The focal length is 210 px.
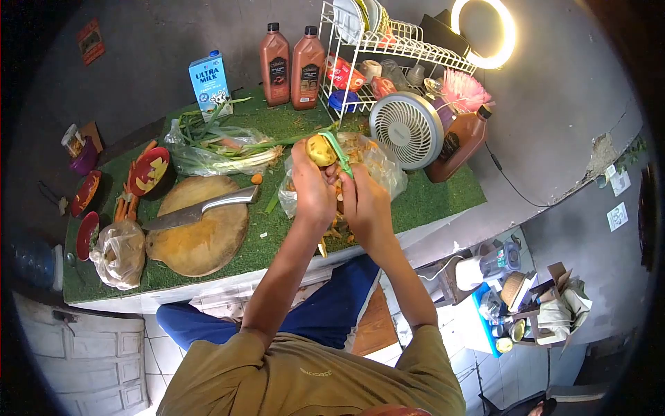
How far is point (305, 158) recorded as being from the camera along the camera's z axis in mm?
276

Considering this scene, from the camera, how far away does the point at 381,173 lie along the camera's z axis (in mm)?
413

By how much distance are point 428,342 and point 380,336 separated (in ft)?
2.769

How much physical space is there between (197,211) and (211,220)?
1.53 inches

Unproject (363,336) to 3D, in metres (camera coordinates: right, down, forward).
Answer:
(0.179, 0.659, 1.024)

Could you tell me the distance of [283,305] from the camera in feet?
1.029

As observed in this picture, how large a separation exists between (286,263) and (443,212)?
424 millimetres

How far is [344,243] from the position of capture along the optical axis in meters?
0.435

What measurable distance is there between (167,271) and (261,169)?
313mm

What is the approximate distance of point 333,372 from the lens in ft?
0.790

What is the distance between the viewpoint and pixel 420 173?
0.544 m

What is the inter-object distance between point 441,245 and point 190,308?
1.129 meters

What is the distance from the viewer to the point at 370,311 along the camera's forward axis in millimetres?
1075

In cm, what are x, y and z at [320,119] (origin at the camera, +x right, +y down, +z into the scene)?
(-3.0, -27.8, 56.5)

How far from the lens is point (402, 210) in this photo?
1.607 feet

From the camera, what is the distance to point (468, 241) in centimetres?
76.7

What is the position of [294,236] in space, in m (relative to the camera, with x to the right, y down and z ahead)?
(-0.049, 0.027, 0.284)
